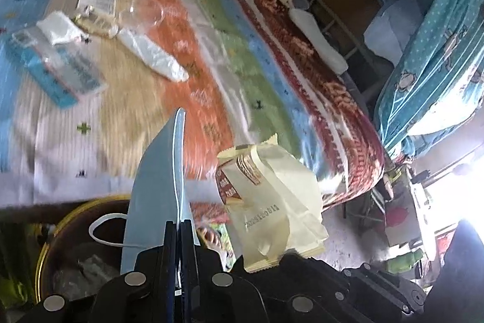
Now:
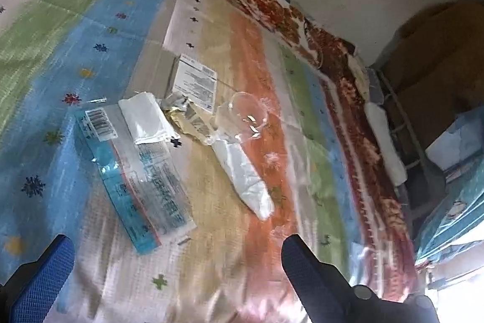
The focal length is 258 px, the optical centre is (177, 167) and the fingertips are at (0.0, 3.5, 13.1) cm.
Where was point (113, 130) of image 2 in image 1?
[34, 39]
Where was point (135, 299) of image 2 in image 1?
[64, 145]
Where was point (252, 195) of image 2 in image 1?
[162, 65]
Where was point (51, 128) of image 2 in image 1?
out of view
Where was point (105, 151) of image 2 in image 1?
[28, 52]
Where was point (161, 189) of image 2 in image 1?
[77, 68]
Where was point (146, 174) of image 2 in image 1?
[63, 60]
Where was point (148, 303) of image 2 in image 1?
[77, 148]
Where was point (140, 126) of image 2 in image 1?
[53, 32]
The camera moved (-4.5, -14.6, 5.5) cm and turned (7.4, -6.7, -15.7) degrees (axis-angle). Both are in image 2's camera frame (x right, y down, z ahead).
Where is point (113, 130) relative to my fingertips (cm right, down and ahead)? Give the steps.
Match in image 1: (34, 39)
Lens distortion: too large to triangulate
Estimated depth: about 29.1 cm
Right of the camera: about -7.4 cm
Down from the camera: about -4.3 cm
Offset = (right, down, depth) - fingertips = (-7.4, -4.3, 29.1) - (0.0, 3.5, 13.1) = (-7.4, -7.8, 16.0) cm
Between the fingers? no
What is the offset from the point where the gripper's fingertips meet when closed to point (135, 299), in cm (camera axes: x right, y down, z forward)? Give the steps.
Match in image 1: (64, 145)
Lens distortion: too large to triangulate
Estimated depth: about 22.5 cm
Right of the camera: about -4.1 cm
Down from the camera: about 12.8 cm
Offset = (right, down, depth) - fingertips = (-4.1, 12.8, 22.5) - (0.0, 3.5, 13.1) = (-4.1, 9.3, 9.4) cm
Between the fingers? no
